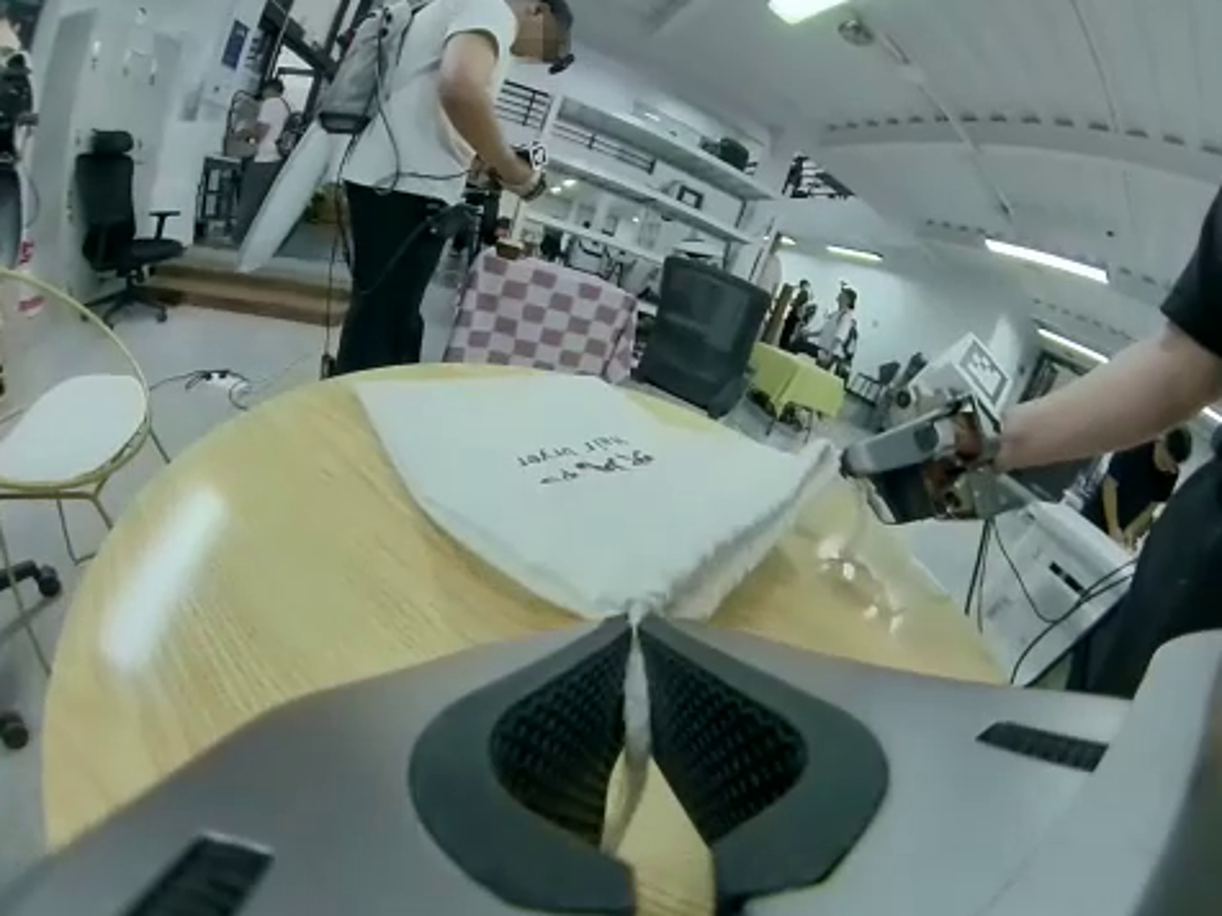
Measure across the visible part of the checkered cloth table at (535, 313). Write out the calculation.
Actual size: about 67.7 cm
Edges: (459, 304), (635, 326)
Size in pixels = sqrt((635 - 459)^2 + (326 - 304)^2) = 177 px
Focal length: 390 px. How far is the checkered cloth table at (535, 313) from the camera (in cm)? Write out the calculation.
Distance = focal length * actual size / size in pixels = 390 * 67.7 / 177 = 149.2 cm
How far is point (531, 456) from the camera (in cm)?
26.8
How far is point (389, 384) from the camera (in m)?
0.286
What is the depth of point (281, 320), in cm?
213.5
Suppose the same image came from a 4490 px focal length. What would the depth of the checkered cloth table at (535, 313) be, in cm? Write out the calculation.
Distance = focal length * actual size / size in pixels = 4490 * 67.7 / 177 = 1717.4 cm
